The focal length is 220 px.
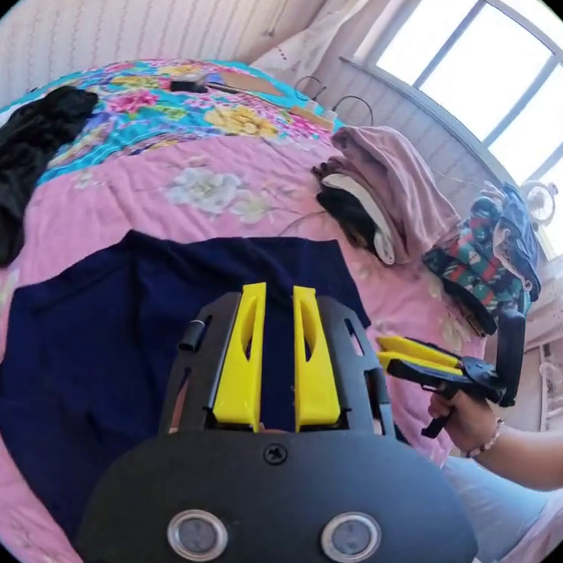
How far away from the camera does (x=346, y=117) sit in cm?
137.3

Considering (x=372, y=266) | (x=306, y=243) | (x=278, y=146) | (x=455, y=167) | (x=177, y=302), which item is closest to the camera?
(x=177, y=302)

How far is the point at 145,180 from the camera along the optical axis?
31.2 cm

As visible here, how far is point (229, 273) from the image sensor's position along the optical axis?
0.271 metres

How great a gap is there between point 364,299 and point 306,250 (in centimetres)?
14.0

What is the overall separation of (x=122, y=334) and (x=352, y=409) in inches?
9.76

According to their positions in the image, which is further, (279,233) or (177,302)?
(279,233)

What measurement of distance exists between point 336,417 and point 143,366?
225 millimetres

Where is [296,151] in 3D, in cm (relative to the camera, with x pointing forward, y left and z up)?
(54.7, -4.0, 36.6)

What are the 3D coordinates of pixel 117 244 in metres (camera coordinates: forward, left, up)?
(0.234, 0.214, 0.049)

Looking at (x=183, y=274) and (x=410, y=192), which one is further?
(x=410, y=192)

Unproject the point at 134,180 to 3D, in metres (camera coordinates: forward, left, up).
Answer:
(0.305, 0.258, 0.177)

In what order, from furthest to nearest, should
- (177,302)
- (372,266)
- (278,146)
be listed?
(278,146), (372,266), (177,302)

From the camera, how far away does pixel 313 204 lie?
43.6cm

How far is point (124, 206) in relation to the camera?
0.273 m

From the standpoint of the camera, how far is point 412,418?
28.0cm

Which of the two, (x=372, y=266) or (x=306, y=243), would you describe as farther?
(x=372, y=266)

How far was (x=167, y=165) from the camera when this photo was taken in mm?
350

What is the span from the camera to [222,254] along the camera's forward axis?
0.919 feet

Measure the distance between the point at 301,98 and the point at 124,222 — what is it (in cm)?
114.3

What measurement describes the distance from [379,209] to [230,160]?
0.332 metres

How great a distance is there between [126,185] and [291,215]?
30.4 centimetres

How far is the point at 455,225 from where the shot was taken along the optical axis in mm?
441
